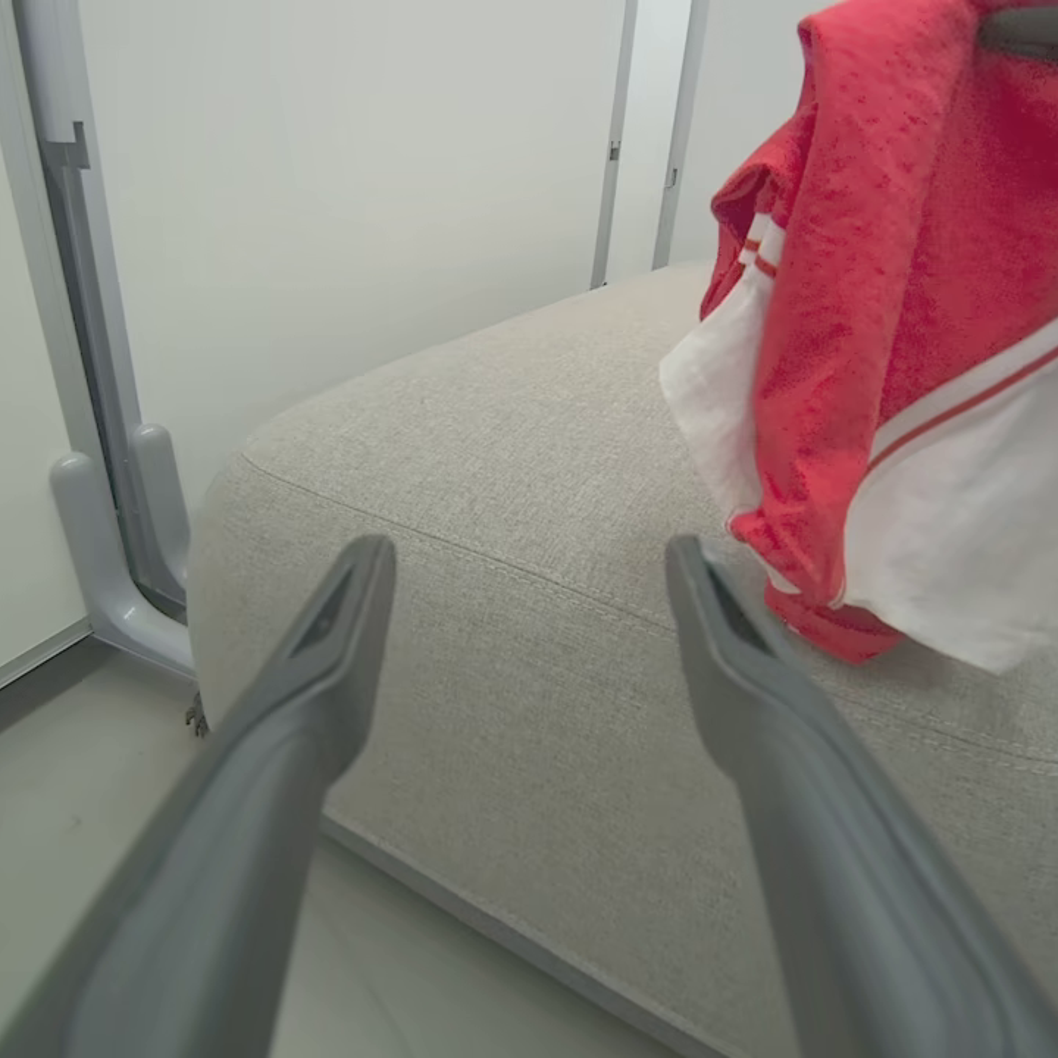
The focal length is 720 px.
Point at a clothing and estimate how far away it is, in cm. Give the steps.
Position in the image: (927, 409)
Edge pixels: (830, 652), (1034, 62)
Size in pixels = √((1034 - 830)² + (652 - 62)²) = 624 px
Actual size ≈ 21.5 cm
Depth = focal length · actual size / size in pixels = 720 · 21.5 / 624 = 24.8 cm
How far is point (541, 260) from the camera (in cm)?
130.9
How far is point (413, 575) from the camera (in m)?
0.371
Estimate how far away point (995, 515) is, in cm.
24.9
